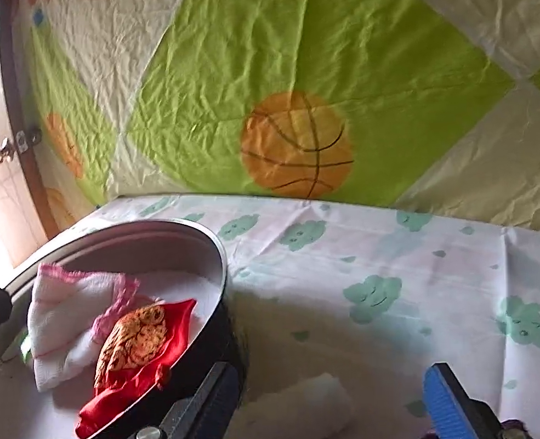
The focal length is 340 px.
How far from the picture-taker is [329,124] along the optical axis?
35.7 cm

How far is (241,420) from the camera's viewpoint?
14.4cm

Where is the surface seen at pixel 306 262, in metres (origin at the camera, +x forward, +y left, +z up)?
(0.318, -0.035, -0.041)

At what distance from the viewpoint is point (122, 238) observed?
327mm

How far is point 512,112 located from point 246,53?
0.29m

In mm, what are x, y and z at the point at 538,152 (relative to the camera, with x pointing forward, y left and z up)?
(261, -267, 84)

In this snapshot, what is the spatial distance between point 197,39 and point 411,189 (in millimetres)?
322

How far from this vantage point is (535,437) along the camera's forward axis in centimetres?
11.0

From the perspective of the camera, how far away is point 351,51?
0.987ft

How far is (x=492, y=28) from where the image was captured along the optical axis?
0.22 m

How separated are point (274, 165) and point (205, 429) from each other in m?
0.37

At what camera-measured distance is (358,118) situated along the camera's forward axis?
0.34 meters

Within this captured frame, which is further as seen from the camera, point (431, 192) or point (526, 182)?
point (431, 192)

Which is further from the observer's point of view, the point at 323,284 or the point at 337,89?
the point at 337,89

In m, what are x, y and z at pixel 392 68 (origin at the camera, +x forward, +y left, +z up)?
(0.292, -0.111, 0.152)

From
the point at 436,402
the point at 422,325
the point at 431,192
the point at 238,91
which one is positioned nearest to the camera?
the point at 436,402

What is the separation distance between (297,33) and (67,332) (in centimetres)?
34.6

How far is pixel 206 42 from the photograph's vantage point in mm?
373

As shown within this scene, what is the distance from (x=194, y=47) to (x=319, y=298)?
34.1cm

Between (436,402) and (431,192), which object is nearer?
(436,402)

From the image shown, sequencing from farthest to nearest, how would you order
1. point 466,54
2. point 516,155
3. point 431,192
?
point 431,192
point 516,155
point 466,54

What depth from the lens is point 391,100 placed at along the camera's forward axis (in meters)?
0.31

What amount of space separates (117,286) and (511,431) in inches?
10.77
